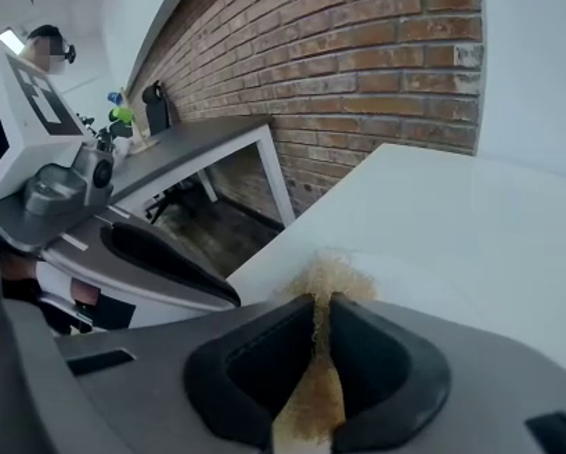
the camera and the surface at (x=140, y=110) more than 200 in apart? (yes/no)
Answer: No.
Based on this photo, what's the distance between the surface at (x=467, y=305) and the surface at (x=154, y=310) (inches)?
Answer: 7.0 in.
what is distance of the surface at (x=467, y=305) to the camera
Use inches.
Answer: 4.0 in.
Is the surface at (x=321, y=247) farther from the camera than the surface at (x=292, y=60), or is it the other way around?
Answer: The surface at (x=292, y=60).
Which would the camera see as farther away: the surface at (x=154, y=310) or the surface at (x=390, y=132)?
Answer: The surface at (x=390, y=132).
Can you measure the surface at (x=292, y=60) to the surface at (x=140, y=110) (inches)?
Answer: 123.5 in.
